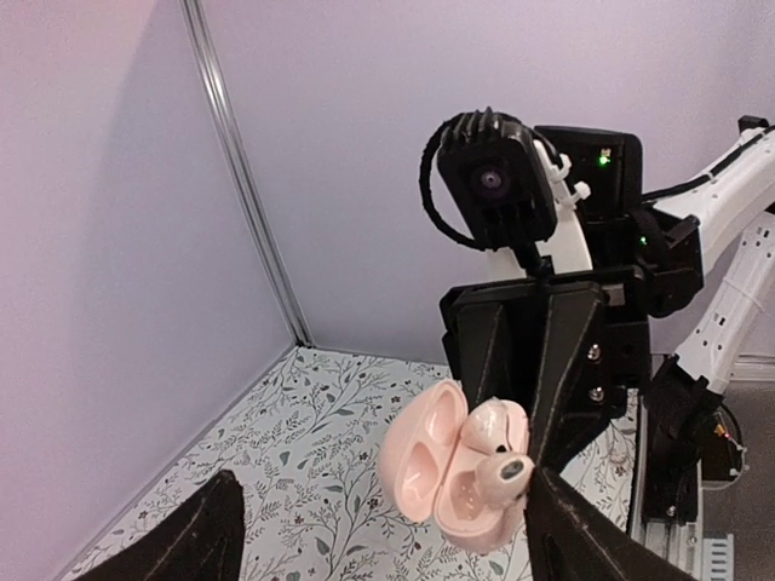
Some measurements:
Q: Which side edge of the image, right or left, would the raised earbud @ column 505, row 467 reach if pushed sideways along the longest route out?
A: left
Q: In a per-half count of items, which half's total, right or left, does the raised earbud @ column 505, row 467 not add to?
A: left
